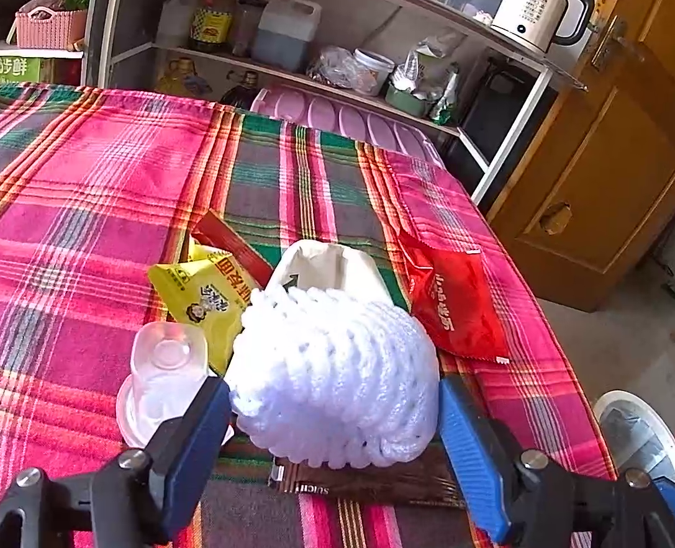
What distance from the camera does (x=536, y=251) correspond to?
116.7 centimetres

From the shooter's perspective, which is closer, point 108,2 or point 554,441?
point 554,441

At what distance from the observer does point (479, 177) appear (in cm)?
97.1

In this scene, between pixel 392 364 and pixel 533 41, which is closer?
pixel 392 364

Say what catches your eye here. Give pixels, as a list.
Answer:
- white foam net [333,370]

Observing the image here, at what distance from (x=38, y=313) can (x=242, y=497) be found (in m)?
0.120

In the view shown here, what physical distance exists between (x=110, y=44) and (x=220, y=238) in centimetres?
85.0

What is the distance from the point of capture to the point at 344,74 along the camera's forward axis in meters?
0.950

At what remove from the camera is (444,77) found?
3.271ft

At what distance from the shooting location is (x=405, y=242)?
0.820ft

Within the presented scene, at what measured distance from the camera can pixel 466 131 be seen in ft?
3.629

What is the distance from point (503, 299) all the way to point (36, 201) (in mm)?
327

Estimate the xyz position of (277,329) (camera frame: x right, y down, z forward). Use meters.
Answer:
(-0.017, 0.016, 0.107)

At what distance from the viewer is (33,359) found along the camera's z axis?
0.391ft

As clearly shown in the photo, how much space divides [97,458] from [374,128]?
104.9 cm

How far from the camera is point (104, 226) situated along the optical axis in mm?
185

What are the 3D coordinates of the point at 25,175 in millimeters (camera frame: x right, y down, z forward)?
(-209, -68, 187)
